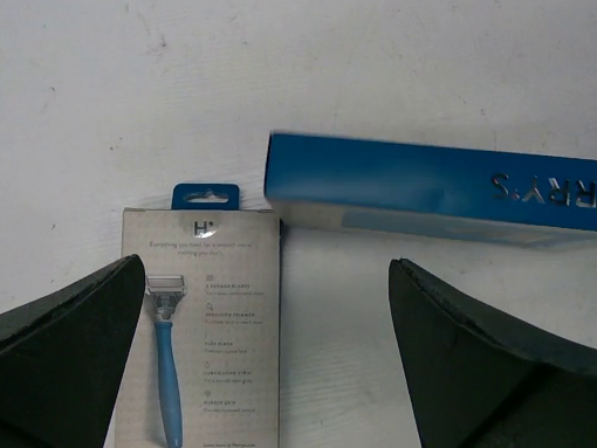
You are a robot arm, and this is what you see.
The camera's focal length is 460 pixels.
<question>I'm checking: the spot at pixel x=76, y=308 further than 20cm from the camera? (yes/no)</question>
<answer>no</answer>
<question>How far off is the spot at pixel x=503, y=360 from the spot at pixel x=232, y=312, in centimetres?</question>
<answer>approximately 25.9cm</answer>
<question>Tell me if the spot at pixel x=503, y=360 is nearer to the camera than 3.1cm. (yes/no)</question>
<answer>no</answer>
